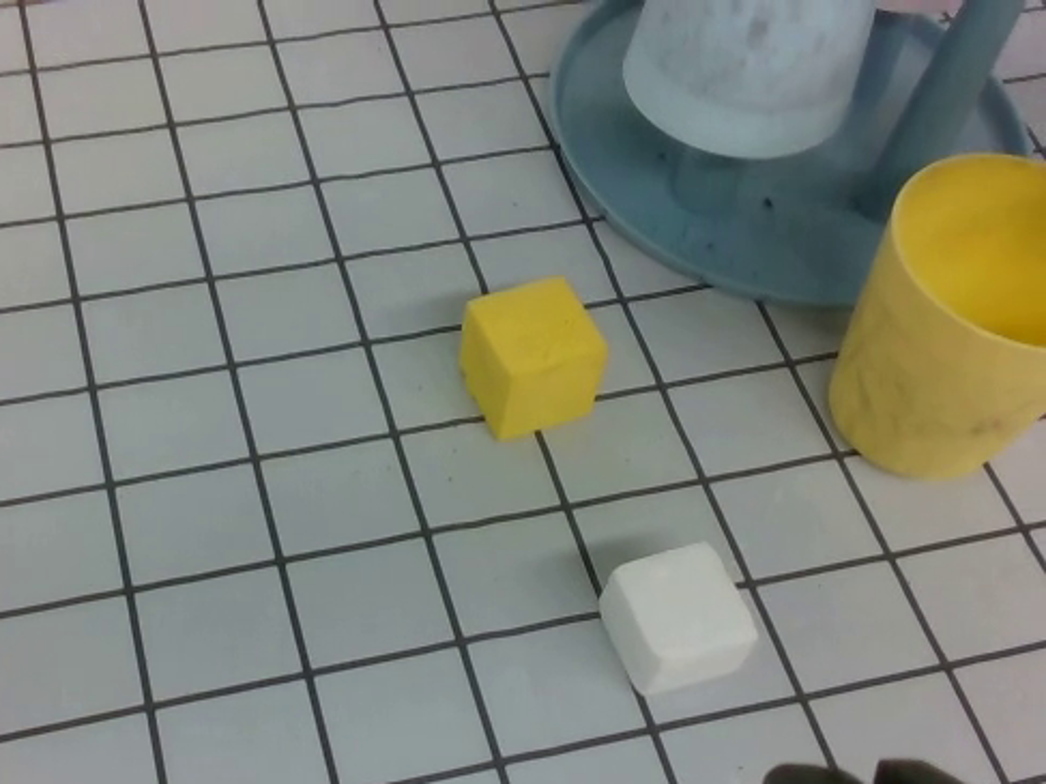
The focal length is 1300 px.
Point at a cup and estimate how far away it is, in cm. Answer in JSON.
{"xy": [939, 381], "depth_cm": 42.4}
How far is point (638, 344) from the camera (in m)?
0.51
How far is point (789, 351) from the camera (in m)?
0.51
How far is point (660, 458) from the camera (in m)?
0.48
